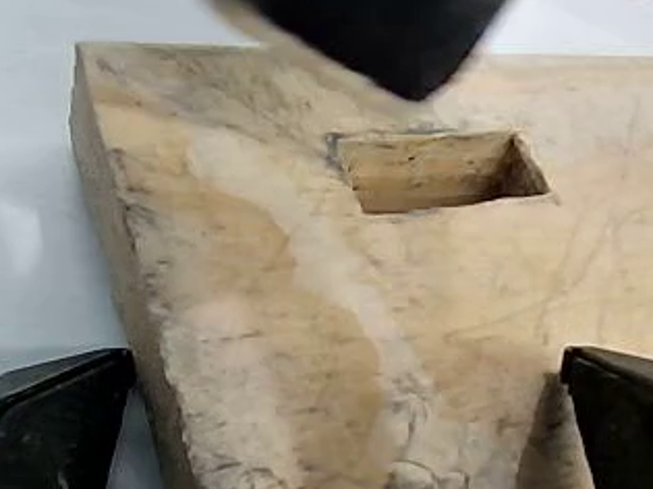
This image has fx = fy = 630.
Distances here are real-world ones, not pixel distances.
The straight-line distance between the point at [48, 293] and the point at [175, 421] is 4 centimetres.
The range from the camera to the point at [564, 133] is 13 centimetres.
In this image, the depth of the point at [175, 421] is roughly 8 centimetres.
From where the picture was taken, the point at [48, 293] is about 10 centimetres away.
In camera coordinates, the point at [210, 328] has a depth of 8 centimetres.
